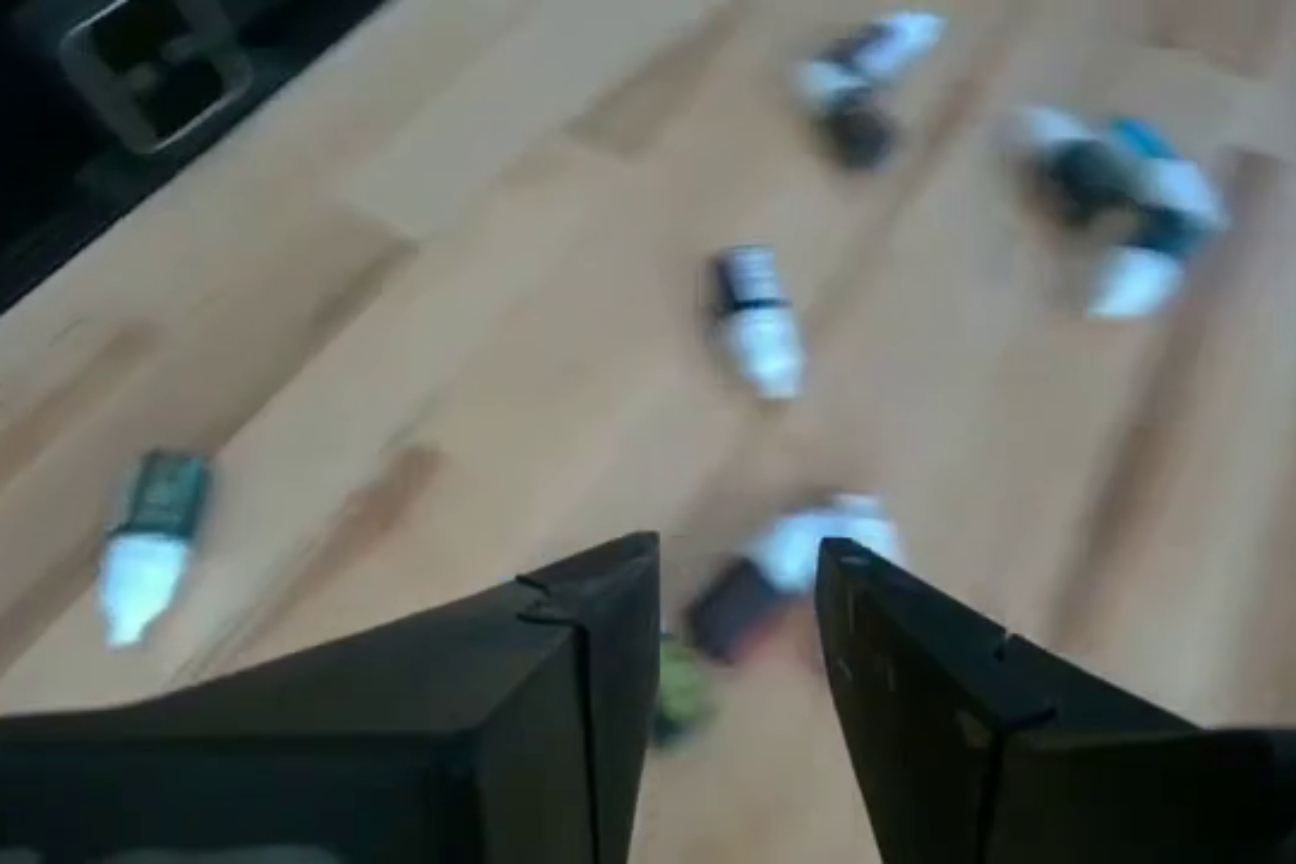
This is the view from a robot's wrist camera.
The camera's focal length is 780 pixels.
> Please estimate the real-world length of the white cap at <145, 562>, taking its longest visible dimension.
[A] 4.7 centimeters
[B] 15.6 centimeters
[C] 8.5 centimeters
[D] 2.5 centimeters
[D]
